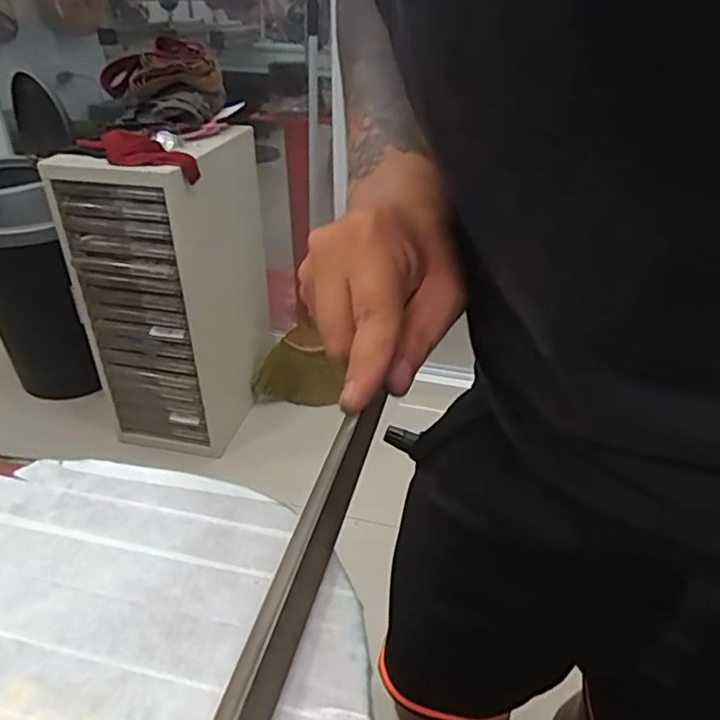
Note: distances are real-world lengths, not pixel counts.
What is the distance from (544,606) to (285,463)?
4.486 ft

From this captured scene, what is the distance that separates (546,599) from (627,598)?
0.200 ft

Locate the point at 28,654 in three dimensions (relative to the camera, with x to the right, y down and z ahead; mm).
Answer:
(-86, 76, 153)

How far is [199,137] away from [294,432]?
902 millimetres

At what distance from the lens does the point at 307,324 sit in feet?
5.216

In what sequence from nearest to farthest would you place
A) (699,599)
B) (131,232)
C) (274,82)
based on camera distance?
(699,599) < (131,232) < (274,82)

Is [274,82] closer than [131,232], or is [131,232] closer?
[131,232]

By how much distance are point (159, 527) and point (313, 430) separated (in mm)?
1715

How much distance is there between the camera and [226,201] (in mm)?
1347

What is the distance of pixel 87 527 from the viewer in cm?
18.9

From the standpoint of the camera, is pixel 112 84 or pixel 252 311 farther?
pixel 252 311

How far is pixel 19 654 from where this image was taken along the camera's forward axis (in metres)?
0.153

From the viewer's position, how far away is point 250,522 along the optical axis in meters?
0.194

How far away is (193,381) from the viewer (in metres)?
1.358

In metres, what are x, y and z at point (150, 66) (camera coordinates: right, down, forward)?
(-0.457, -0.639, 1.286)

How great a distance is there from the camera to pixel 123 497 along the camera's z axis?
0.200 m

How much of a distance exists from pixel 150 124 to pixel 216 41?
1.683ft

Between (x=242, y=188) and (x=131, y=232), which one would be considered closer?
(x=131, y=232)

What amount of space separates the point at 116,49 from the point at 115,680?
6.281 feet

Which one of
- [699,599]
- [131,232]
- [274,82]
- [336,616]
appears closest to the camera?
[336,616]

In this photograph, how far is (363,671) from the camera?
15.4 cm

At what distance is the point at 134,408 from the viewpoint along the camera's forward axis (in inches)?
56.55

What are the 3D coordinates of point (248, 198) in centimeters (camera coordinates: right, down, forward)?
(-27.5, -40.0, 146.2)
